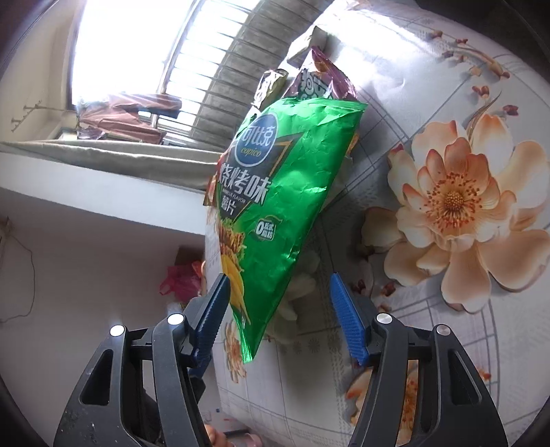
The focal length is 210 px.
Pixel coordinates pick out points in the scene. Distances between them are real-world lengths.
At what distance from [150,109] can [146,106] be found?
0.06 meters

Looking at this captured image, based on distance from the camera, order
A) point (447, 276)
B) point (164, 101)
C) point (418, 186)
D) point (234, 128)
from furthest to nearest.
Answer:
point (234, 128) > point (164, 101) > point (418, 186) > point (447, 276)

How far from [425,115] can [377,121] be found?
44 mm

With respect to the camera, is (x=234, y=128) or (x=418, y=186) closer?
(x=418, y=186)

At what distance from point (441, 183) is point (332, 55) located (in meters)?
0.23

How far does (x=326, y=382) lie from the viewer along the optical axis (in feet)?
0.44

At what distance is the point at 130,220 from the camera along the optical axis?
86.2cm

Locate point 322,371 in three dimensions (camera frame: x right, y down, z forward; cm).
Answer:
(3.2, 11.9, 14.1)

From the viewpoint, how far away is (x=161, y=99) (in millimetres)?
1395

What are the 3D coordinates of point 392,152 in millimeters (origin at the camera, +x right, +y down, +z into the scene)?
(77, -52, 128)

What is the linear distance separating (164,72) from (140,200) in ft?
4.37

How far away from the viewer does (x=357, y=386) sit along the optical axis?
110 mm

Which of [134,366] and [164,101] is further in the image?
[164,101]

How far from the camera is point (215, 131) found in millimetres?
2025

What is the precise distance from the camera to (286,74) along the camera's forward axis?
321 millimetres

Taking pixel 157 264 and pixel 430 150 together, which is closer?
pixel 430 150

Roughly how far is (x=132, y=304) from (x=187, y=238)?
542mm

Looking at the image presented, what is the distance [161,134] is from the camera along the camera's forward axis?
1.29 metres

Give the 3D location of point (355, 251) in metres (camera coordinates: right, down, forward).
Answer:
(0.051, 0.018, 0.144)

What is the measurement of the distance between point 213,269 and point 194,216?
0.77 meters

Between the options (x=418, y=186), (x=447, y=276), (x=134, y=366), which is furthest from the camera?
(x=418, y=186)

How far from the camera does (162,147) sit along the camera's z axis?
1.18 meters

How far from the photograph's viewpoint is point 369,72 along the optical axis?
152mm
